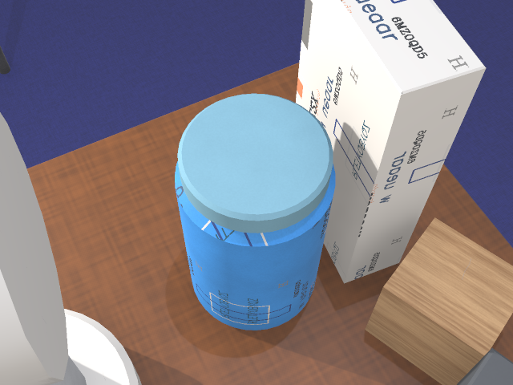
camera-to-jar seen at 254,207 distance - 28 cm
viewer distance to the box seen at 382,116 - 27 cm
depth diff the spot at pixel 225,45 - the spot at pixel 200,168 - 140 cm
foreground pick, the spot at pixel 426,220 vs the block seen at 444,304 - The block seen at 444,304
